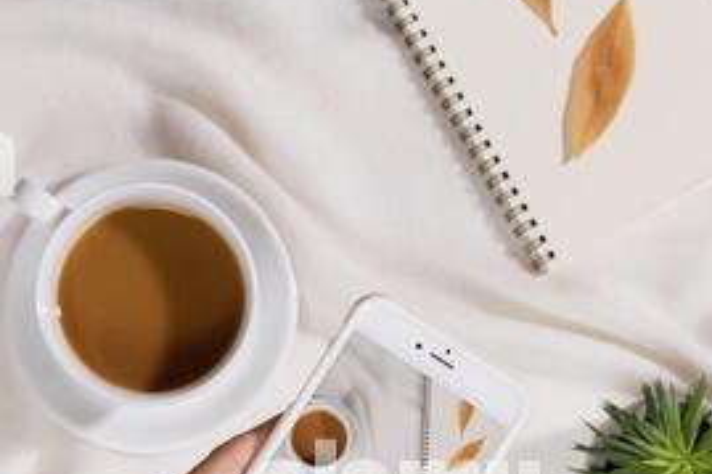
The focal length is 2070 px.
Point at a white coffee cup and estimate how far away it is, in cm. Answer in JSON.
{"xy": [78, 229], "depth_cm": 98.5}
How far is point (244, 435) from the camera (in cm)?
99.9
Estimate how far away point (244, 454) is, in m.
1.002
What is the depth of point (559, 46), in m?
1.004
